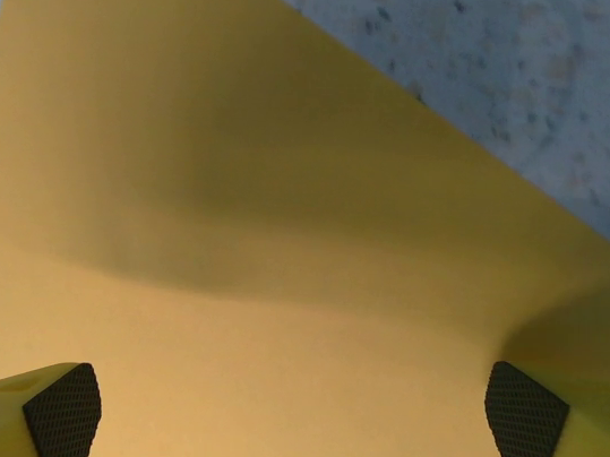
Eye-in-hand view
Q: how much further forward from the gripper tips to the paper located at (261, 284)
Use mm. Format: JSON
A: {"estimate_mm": 20}
